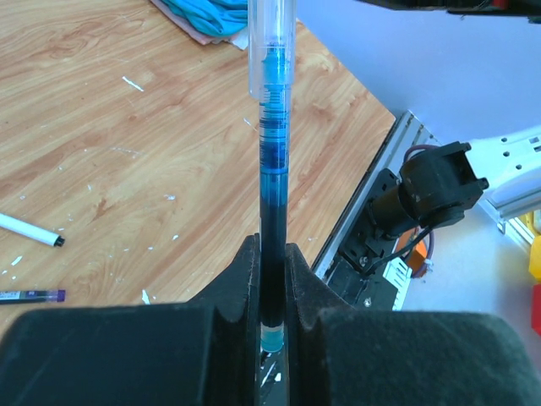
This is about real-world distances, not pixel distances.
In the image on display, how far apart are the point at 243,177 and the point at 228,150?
0.04m

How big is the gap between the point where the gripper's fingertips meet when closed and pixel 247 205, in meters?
0.24

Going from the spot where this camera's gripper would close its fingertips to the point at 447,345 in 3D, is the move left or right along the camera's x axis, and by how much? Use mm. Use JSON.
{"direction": "right", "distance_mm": 18}

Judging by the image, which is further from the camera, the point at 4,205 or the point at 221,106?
the point at 221,106

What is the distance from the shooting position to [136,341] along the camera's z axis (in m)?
0.03

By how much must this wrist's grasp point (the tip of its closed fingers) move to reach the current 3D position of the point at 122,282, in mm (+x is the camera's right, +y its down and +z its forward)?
(-132, 48, 135)

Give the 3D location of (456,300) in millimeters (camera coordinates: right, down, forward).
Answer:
(279, 146, 504)

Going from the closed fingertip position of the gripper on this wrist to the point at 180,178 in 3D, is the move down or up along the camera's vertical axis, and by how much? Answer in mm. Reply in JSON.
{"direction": "up", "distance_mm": 49}

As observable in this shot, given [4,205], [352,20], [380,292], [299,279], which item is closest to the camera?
[299,279]

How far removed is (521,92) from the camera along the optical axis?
57.3cm

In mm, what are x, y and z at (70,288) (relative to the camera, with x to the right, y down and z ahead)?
(-166, 67, 264)

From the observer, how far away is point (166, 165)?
352 mm

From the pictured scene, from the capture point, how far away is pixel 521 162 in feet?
1.13

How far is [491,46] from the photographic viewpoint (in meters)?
0.55

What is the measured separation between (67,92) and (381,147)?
1.573 feet

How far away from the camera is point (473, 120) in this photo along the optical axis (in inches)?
25.24

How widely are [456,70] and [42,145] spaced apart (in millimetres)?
647

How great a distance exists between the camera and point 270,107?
0.323ft

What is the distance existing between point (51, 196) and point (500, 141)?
45.0 cm

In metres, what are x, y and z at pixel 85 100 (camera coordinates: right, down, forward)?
(-0.196, -0.109, 0.337)

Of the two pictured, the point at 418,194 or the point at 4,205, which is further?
the point at 418,194

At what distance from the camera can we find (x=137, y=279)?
29.2cm

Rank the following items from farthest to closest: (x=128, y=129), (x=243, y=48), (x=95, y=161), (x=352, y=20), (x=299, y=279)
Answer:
(x=352, y=20), (x=243, y=48), (x=128, y=129), (x=95, y=161), (x=299, y=279)

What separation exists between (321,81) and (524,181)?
0.46 metres

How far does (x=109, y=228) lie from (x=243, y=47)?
0.34 metres

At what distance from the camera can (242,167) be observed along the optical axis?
40.3 cm
